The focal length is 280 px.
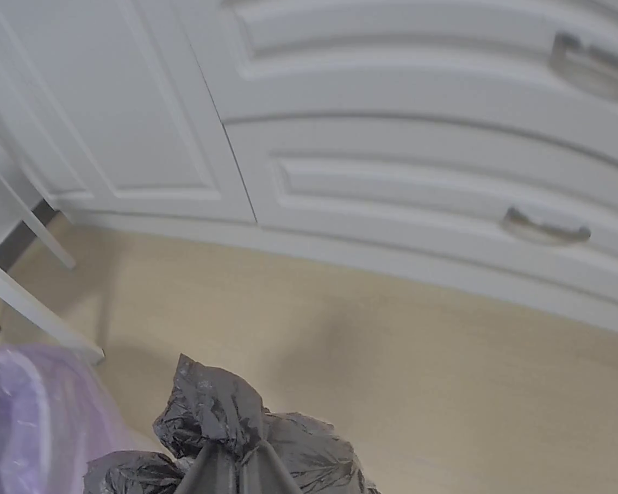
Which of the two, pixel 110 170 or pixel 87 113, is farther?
pixel 110 170

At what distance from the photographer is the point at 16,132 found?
451mm

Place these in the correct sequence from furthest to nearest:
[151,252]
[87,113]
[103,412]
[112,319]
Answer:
[151,252], [112,319], [87,113], [103,412]

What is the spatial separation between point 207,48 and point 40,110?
1.441 ft

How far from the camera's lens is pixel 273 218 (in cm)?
45.6

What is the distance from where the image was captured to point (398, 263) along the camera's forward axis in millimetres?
453

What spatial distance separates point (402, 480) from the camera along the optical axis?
266 millimetres

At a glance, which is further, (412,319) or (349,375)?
(412,319)

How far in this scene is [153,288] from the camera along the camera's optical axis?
0.514 metres

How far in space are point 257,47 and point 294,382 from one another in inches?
16.01

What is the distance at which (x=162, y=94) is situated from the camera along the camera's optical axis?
0.333 m

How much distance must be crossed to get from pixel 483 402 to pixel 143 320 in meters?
0.571

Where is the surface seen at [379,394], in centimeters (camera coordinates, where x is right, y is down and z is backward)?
(10.1, 18.7, -34.4)

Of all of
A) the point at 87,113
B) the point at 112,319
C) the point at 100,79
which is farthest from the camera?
the point at 112,319

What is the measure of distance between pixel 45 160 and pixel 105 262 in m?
0.321

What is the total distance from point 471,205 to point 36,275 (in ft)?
3.513

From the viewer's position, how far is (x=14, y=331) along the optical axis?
0.459 metres

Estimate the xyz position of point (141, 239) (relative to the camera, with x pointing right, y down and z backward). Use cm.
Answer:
(-42.1, -3.1, -63.7)

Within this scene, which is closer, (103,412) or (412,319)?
(103,412)

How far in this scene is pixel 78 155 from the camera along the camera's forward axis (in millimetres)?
471

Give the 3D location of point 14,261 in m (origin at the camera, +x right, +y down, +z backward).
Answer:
(-1.082, 0.006, -0.690)

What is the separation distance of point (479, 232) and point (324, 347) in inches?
10.13

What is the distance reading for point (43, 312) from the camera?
0.966 ft
